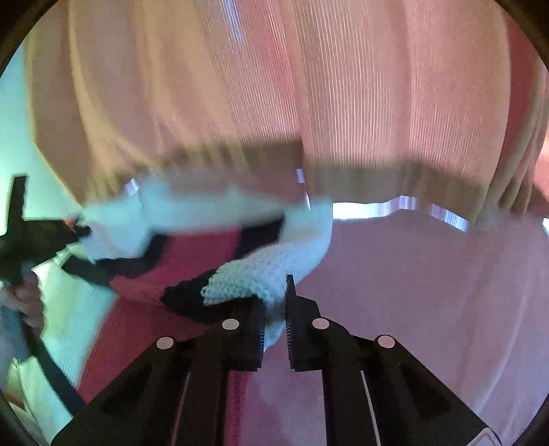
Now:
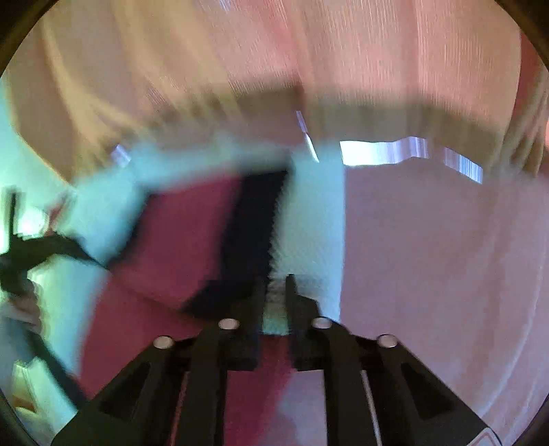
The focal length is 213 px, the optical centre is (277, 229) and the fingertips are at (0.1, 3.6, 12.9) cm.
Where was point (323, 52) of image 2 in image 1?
[323, 122]
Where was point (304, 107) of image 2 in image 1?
[304, 165]
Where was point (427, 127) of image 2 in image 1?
[416, 183]
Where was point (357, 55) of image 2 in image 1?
[353, 125]
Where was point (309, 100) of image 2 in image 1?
[308, 160]
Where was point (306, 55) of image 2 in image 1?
[307, 122]
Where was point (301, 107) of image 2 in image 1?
[302, 165]
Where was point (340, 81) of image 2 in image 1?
[336, 145]
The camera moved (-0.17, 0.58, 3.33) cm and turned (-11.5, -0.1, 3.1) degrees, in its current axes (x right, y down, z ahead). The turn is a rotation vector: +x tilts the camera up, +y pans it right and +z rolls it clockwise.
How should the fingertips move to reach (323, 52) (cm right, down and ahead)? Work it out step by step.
Same point in image 1: (323, 122)
Lens distortion: too large to triangulate
Depth ≈ 15.1 cm
Right of the camera ≈ 4.6 cm
Down from the camera ≈ -17.5 cm
From the fingertips = (right, down, depth) - fingertips = (4.6, -17.5, 15.1) - (0.1, 3.6, 12.9) = (4.5, -21.1, 2.2) cm
Would closing now pinch that exact spot? no
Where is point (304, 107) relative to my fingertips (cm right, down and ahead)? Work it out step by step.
Same point in image 1: (304, 165)
Lens distortion: too large to triangulate
Depth ≈ 21.2 cm
Right of the camera ≈ 3.1 cm
Down from the camera ≈ -14.0 cm
From the fingertips = (right, down, depth) - fingertips = (3.1, -14.0, 21.2) - (0.1, 3.6, 12.9) = (3.0, -17.6, 8.3) cm
Would closing now pinch that exact spot? no
